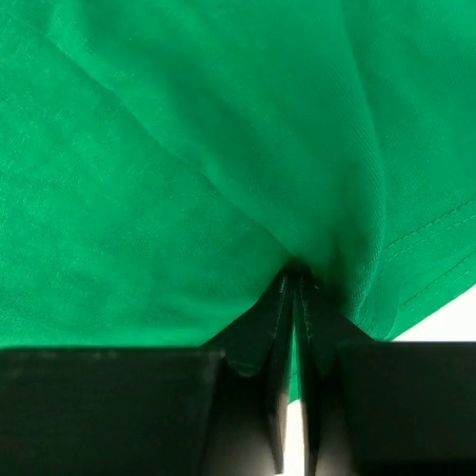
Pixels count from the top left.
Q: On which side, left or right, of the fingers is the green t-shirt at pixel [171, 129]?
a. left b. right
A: a. left
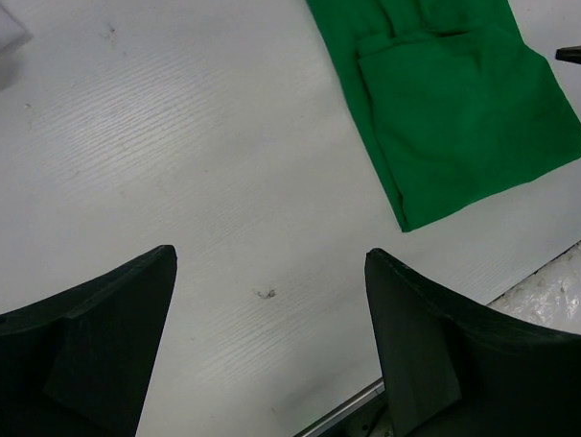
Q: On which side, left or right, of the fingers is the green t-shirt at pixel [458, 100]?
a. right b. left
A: a. right
